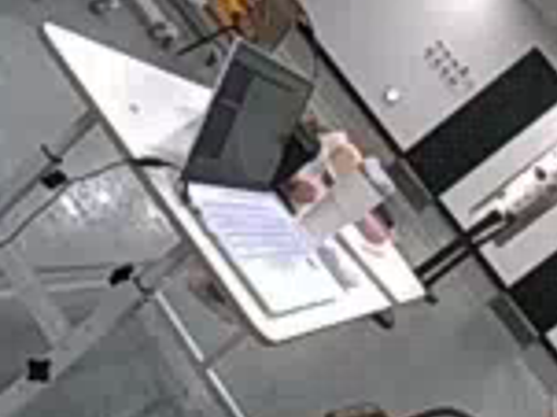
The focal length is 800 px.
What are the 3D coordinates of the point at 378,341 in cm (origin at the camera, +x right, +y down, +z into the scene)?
(55.7, 72.9, 437.4)

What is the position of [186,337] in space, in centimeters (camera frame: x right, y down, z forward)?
(-25.4, 37.2, 237.2)

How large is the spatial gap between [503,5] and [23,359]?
775.6 cm

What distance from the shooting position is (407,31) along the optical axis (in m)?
8.70

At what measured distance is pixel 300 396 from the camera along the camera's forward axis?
9.821 feet

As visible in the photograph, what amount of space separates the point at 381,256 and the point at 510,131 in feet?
24.07

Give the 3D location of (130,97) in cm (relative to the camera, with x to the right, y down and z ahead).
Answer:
(-23.0, -17.8, 133.1)

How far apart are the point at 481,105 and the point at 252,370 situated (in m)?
6.76

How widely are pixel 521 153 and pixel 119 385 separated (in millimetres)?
7603

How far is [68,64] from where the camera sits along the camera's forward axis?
122.8 centimetres

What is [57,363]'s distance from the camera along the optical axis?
1318 millimetres

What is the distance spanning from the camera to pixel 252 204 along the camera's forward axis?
4.636ft

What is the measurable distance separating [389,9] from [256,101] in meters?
7.72

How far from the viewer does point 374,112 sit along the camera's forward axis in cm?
891.9

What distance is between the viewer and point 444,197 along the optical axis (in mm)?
9114

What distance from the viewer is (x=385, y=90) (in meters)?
8.85

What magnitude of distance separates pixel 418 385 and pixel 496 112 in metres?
5.18

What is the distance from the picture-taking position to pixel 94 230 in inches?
103.44
